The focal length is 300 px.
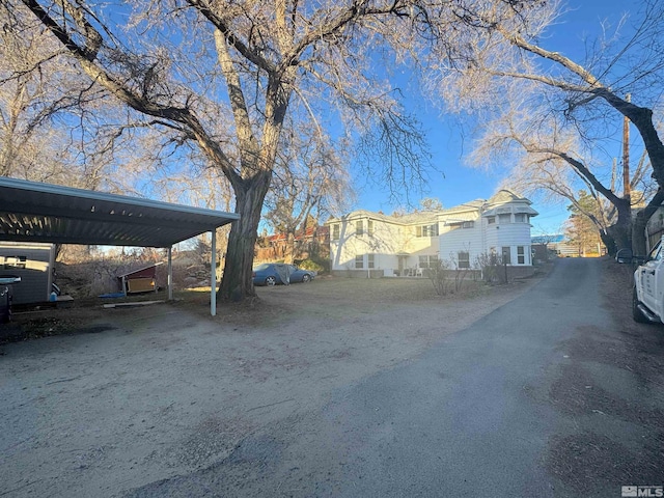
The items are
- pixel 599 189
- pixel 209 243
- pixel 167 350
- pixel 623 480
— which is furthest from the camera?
pixel 209 243

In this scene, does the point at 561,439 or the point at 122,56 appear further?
the point at 122,56

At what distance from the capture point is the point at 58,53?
681 cm

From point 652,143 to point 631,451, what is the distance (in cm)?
917

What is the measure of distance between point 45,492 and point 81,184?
1588cm

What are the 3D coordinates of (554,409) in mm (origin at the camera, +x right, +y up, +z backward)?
(2169, -1562, -2963)

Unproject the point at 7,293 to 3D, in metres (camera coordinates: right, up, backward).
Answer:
(-7.71, -1.05, -7.23)

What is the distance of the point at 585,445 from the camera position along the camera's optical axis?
2.39 metres

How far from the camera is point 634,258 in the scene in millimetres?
5812

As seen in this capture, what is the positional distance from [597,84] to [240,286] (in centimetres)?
1030

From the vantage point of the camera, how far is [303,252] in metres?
27.6

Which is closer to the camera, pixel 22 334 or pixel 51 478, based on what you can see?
pixel 51 478

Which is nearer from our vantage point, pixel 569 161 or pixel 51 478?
pixel 51 478

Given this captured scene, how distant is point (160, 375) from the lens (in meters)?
4.03

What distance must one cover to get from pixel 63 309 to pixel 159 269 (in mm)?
8828

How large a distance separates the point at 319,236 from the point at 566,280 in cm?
1890

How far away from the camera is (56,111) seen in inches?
313

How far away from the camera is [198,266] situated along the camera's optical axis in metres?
22.6

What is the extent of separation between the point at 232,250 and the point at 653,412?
8.70 meters

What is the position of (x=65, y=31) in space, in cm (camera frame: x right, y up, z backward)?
(-525, 429, -600)

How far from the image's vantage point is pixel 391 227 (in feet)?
90.1

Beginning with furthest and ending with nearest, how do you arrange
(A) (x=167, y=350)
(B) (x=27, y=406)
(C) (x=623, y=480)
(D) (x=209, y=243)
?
1. (D) (x=209, y=243)
2. (A) (x=167, y=350)
3. (B) (x=27, y=406)
4. (C) (x=623, y=480)

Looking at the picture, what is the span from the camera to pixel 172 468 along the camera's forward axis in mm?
2168
